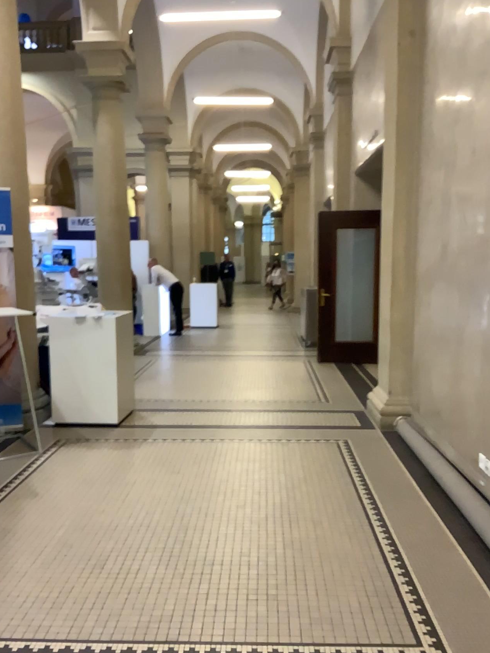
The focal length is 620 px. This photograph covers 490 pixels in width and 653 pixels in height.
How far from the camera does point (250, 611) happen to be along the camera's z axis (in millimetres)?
2596

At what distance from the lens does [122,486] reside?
4.01 m

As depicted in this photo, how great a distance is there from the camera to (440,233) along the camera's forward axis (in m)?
4.63

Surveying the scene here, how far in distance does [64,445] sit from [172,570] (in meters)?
2.30

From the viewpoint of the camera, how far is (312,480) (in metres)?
4.13

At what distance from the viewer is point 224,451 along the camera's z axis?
4.75 meters

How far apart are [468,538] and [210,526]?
54.2 inches

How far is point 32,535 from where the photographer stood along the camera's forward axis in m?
3.32

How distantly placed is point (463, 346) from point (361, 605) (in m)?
2.02

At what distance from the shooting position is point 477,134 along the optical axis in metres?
3.77

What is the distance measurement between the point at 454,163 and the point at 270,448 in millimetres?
2467

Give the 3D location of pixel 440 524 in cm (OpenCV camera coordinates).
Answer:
(108, 110, 344)

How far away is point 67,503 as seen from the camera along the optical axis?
3.74 m

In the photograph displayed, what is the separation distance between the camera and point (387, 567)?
295 centimetres

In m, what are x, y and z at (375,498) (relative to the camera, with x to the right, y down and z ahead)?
(0.81, 1.06, 3.82)

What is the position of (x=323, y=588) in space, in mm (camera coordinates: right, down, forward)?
(353, 1175, 2781)
